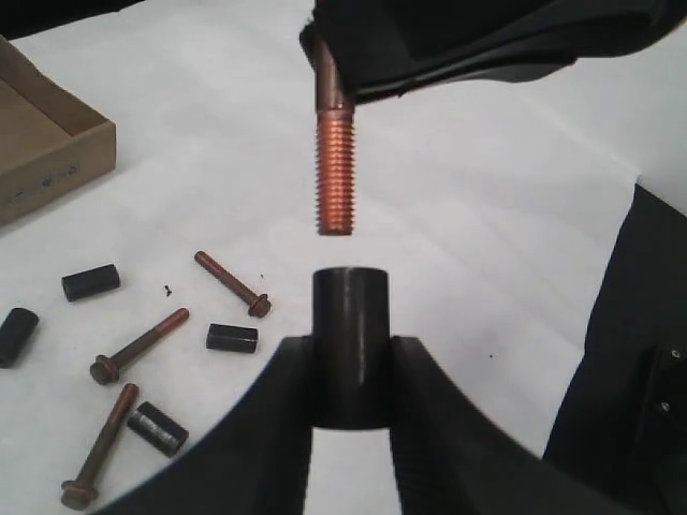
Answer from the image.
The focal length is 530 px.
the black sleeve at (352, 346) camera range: 112 mm
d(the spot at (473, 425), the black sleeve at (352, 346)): 37 mm
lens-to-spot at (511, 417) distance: 417 mm
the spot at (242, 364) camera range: 374 mm
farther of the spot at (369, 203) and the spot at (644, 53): the spot at (644, 53)
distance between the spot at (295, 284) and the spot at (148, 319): 115 mm
